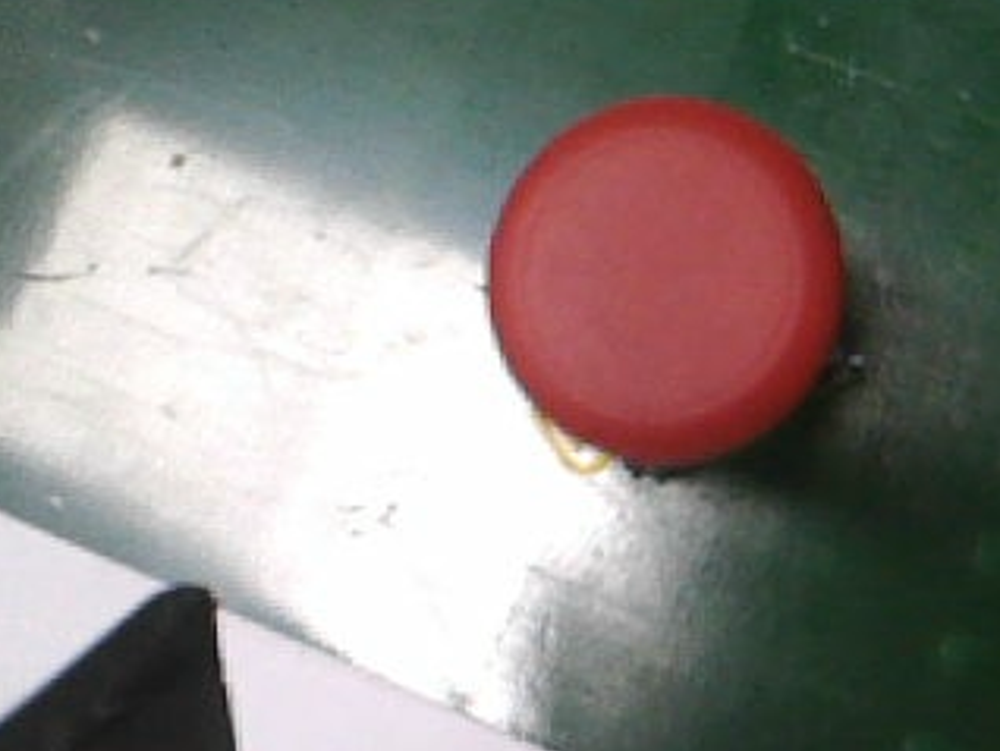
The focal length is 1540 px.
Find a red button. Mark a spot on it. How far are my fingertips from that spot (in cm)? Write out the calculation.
Where the fingertips would meet: pixel (709, 693), depth ≈ 11.7 cm
Red button: pixel (668, 274), depth ≈ 16.2 cm
Ahead = object depth − fingertip depth = 16.2 − 11.7 = 4.5 cm
Right of the fingertips ≈ -0.3 cm
Down from the fingertips ≈ -3.1 cm
Straight-line distance = √(ahead² + right² + down²) = √(4.5² + (-0.3)² + (-3.1)²) = 5.5 cm
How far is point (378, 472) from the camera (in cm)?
23.5
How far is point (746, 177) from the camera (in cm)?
16.3
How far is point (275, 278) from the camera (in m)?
0.24
